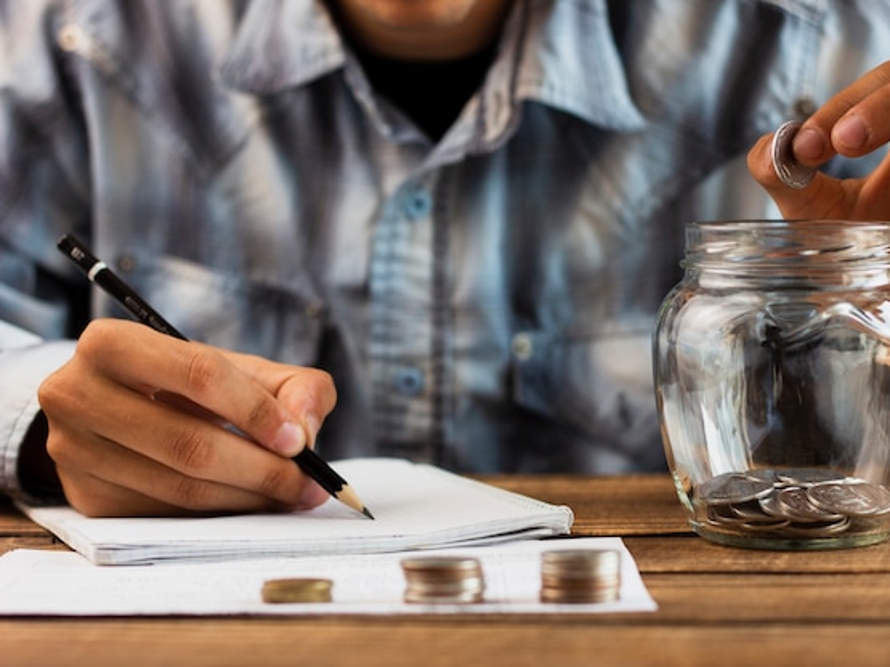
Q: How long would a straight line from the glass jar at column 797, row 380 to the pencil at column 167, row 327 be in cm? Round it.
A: About 21 cm.
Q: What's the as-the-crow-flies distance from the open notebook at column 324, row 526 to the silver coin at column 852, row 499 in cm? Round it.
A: About 16 cm.
